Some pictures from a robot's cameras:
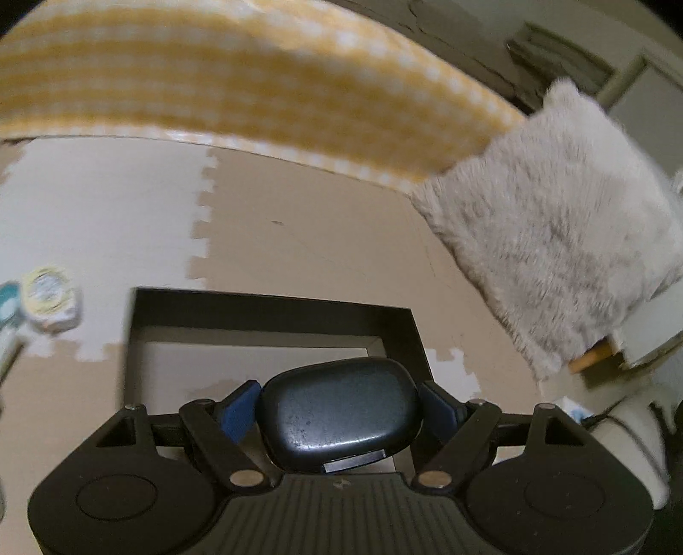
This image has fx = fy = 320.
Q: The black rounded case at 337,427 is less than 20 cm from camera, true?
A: yep
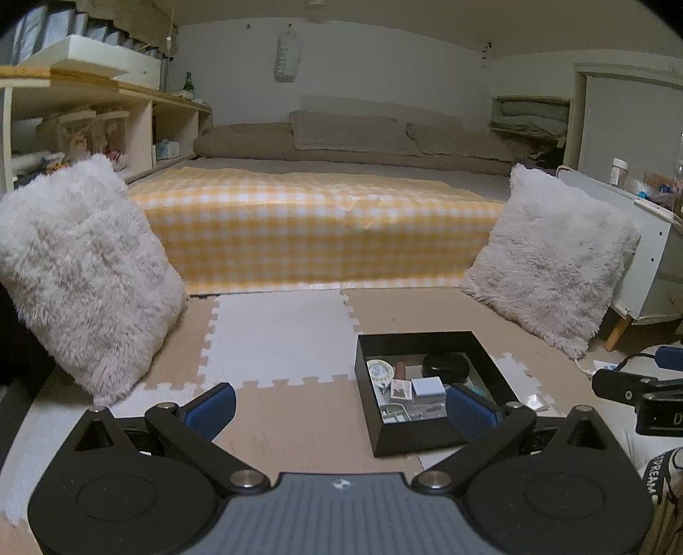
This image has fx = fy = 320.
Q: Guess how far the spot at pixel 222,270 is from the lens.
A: 68.2 cm
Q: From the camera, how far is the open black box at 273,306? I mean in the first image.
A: 20.5 cm
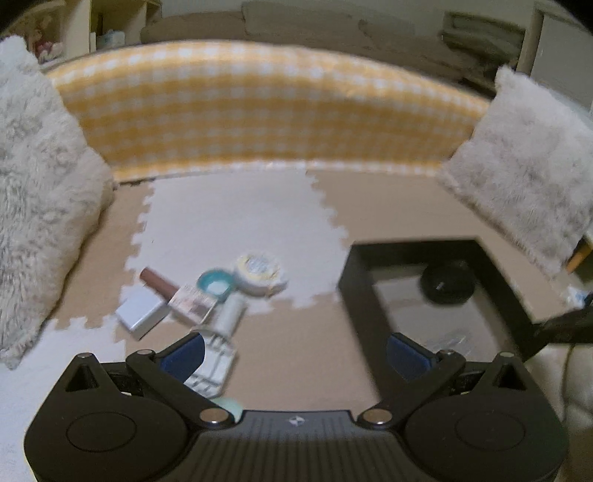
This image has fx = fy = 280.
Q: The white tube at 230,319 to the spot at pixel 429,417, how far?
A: 22.4 cm
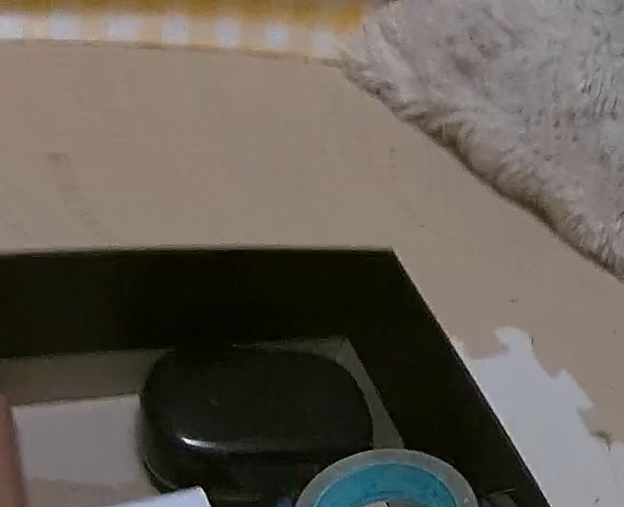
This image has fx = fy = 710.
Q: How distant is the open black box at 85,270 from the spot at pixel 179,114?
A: 22.3 cm
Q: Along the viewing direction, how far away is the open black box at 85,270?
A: 20.8 cm
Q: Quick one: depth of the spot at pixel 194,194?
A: 35.6 cm
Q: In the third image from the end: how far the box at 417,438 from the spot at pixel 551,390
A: 32.0 cm
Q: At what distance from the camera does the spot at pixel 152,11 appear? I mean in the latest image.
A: 46.2 cm
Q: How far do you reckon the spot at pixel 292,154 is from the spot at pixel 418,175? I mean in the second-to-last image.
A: 30.0 cm
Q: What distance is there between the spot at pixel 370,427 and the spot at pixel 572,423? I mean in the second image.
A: 34.8 cm
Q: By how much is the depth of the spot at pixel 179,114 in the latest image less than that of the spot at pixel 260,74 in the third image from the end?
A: 113.3 cm
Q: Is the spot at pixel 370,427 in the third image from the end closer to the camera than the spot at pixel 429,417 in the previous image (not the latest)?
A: nope
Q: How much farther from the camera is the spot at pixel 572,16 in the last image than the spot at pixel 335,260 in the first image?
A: 7.4 cm
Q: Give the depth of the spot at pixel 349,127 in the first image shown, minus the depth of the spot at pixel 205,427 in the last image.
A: 16.2 cm
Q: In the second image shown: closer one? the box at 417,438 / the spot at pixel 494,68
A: the box at 417,438
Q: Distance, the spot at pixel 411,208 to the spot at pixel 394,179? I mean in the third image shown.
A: 10.4 cm
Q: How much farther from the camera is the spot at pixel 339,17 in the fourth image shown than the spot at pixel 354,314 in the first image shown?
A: 29.2 cm
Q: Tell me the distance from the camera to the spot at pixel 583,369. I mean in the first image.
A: 52.4 cm
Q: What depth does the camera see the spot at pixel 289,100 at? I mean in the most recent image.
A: 46.9 cm
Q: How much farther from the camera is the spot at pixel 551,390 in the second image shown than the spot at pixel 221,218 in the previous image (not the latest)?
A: 9.9 cm
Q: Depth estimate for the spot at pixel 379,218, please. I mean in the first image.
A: 42.5 cm
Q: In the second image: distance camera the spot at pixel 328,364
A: 52.9 cm
